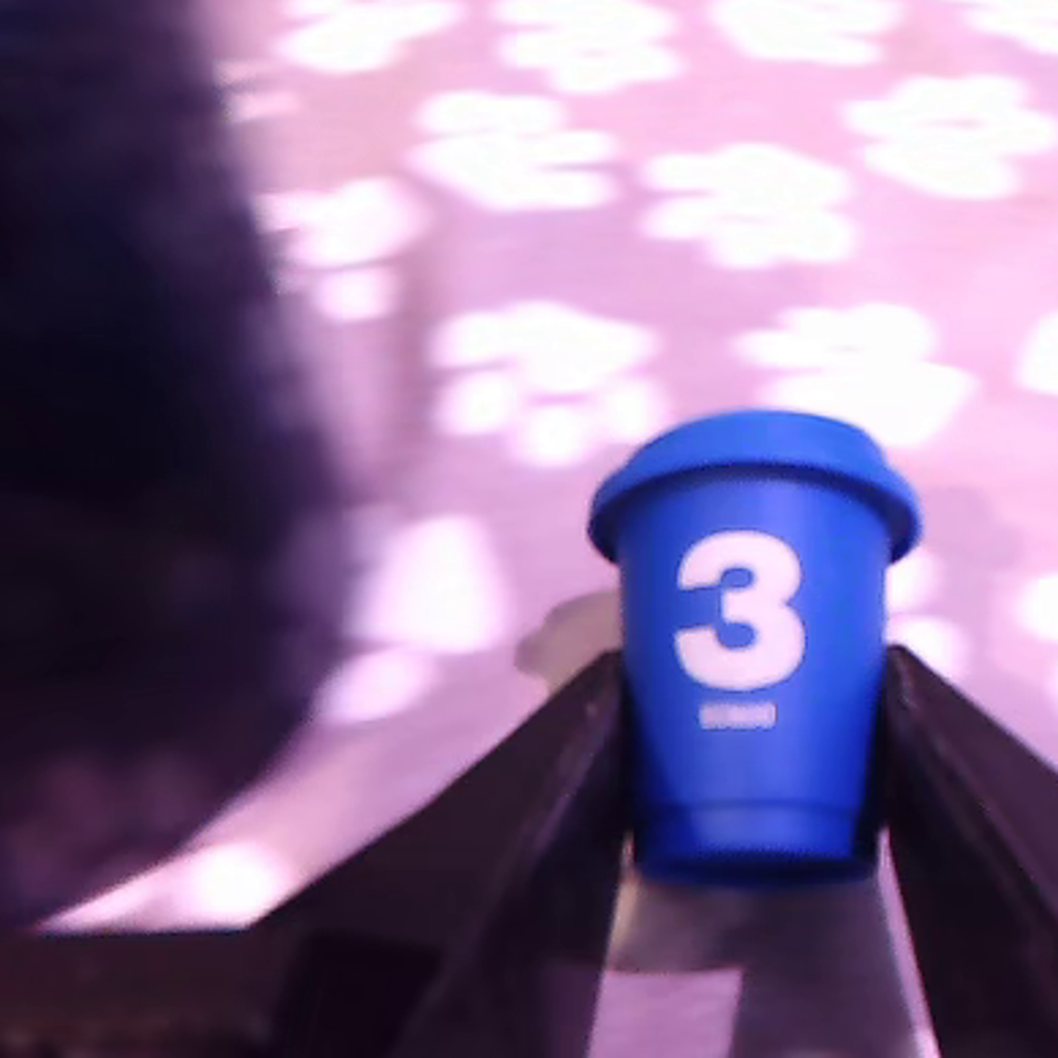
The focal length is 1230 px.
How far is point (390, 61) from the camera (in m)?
0.227
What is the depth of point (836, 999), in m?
0.129
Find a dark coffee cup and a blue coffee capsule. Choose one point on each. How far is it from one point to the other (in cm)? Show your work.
Dark coffee cup: pixel (9, 295), depth: about 8.1 cm
Blue coffee capsule: pixel (752, 681), depth: about 11.2 cm
Difference in the image plane: about 5.9 cm
Depth difference = 11.2 - 8.1 = 3.1 cm
Straight-line distance = sqrt(difference in the image plane^2 + depth difference^2) = sqrt(5.9^2 + 3.1^2) = 6.7 cm
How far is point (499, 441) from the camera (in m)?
0.173
